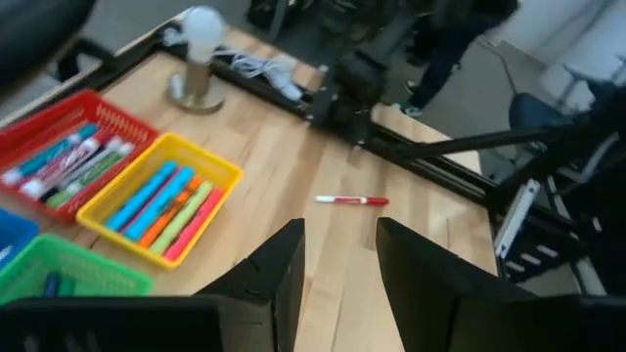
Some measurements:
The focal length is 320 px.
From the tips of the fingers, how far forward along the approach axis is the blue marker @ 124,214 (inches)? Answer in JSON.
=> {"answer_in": 8.9}
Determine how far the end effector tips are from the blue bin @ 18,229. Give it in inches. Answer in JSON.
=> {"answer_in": 13.4}
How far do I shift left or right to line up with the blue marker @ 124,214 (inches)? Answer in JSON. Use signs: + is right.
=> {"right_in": -9.0}
